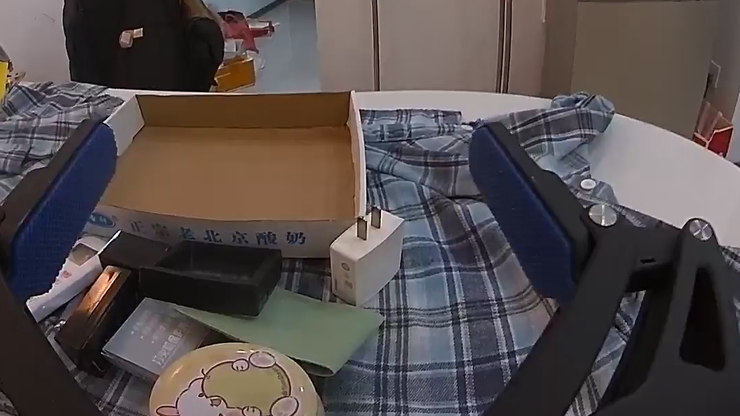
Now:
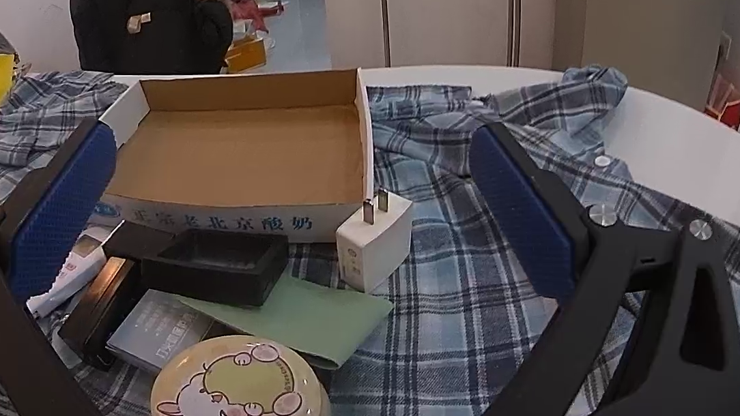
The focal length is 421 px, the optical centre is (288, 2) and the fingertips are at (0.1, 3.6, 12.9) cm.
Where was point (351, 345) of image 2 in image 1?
[343, 355]
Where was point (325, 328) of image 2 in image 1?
[318, 338]
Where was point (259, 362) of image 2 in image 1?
[256, 368]
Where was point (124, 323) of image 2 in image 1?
[120, 330]
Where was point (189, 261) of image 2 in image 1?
[186, 271]
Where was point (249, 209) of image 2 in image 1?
[244, 223]
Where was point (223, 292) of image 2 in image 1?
[219, 302]
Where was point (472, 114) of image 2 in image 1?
[462, 138]
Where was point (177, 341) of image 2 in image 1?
[172, 348]
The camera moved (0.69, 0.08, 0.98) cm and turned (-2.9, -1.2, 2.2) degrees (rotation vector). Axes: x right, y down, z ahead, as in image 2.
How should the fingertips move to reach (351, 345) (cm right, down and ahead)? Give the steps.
In image 1: (343, 355)
Lens distortion: too large to triangulate
Depth ≈ 14.1 cm
Right of the camera ≈ 2.8 cm
Down from the camera ≈ 15.5 cm
Offset = (right, down, depth) - fingertips = (2.8, 15.5, 14.1) - (0.1, 3.6, 12.9) = (2.7, 11.9, 1.2) cm
Between the fingers? no
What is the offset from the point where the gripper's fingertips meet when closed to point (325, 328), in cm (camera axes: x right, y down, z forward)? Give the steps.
In image 1: (318, 338)
Lens distortion: too large to triangulate
Depth ≈ 15.6 cm
Right of the camera ≈ 1.7 cm
Down from the camera ≈ 15.7 cm
Offset = (right, down, depth) - fingertips = (1.7, 15.7, 15.6) - (0.1, 3.6, 12.9) = (1.6, 12.1, 2.7) cm
Between the fingers? no
